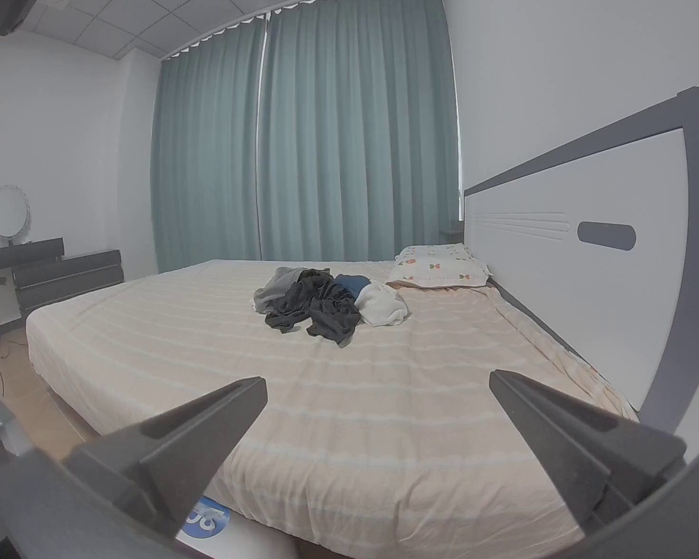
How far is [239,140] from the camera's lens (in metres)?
1.975

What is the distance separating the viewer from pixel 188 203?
2.284 metres

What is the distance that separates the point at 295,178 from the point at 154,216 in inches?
77.45

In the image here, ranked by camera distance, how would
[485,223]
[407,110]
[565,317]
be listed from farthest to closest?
1. [407,110]
2. [485,223]
3. [565,317]

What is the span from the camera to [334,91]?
65.96 inches

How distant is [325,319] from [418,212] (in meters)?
1.448

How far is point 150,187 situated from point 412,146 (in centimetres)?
298.2

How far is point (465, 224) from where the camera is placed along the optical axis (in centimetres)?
138.0

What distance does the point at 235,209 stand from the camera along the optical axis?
7.040 feet

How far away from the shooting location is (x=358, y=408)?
37.5cm

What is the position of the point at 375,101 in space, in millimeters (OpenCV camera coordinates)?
(184, -1386, 1630)

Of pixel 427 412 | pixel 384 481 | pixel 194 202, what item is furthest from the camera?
pixel 194 202

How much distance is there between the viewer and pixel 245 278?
1286 mm

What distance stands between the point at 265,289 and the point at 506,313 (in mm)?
759

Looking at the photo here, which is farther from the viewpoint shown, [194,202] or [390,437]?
[194,202]

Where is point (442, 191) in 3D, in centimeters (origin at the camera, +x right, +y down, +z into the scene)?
(71.3, -67.5, 173.6)

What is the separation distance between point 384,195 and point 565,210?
1.511 m

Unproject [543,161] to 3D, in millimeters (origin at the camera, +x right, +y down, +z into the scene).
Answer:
(491, -292, 465)

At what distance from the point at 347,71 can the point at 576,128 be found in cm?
197.3

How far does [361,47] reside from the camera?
4.987 feet

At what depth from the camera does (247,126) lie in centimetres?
192.1

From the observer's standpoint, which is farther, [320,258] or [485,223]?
[320,258]

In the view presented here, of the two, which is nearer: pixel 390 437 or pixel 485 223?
pixel 390 437
